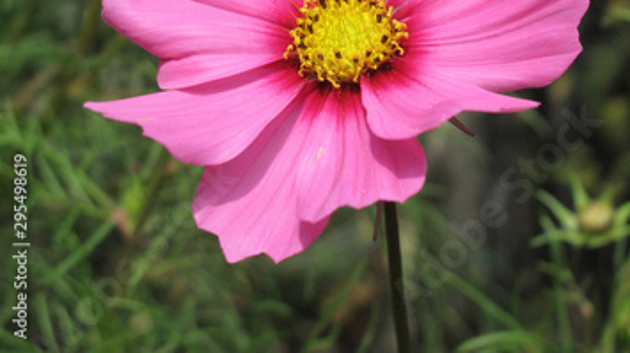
* **estimated depth of the pink cosmos flower at (334, 23):** 201 mm
* **distance camera to the magenta petal at (306, 174):** 179 mm
* **sensor-to-spot at pixel (281, 52) distance:** 200 mm
* **the spot at pixel (206, 204) camera depth:** 176 mm
